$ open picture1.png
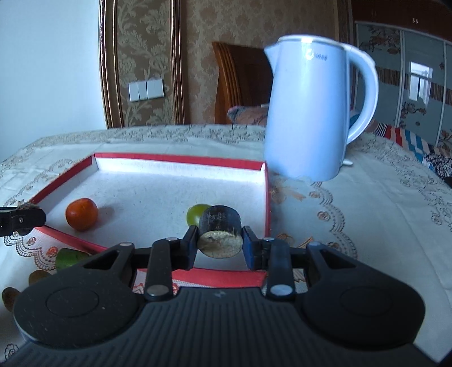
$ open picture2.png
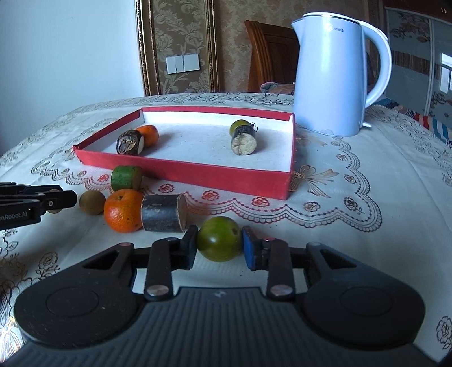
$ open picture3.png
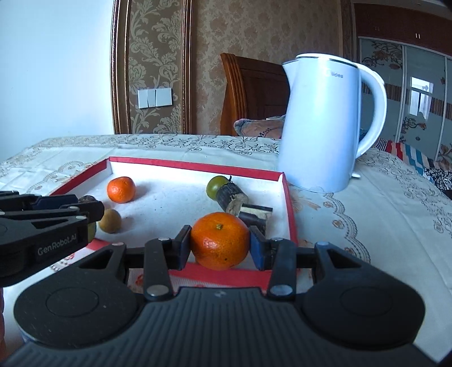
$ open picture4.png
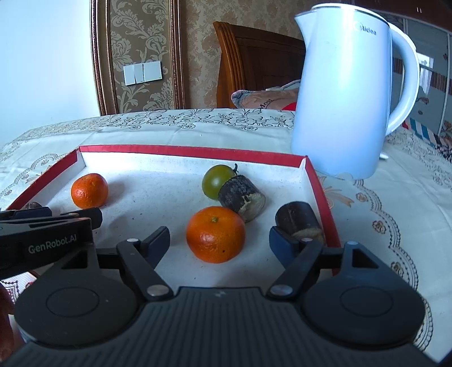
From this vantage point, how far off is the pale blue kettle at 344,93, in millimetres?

roughly 209 millimetres

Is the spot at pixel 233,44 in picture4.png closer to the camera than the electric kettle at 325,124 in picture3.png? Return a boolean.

false

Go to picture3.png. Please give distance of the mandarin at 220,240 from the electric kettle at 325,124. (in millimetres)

roughly 278 millimetres

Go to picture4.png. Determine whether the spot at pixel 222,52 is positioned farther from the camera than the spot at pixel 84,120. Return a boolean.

true

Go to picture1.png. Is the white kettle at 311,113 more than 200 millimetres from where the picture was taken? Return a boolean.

true

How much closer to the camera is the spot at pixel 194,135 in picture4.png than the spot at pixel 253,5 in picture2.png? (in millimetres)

617 millimetres

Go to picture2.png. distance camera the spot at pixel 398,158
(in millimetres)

roughly 262 millimetres

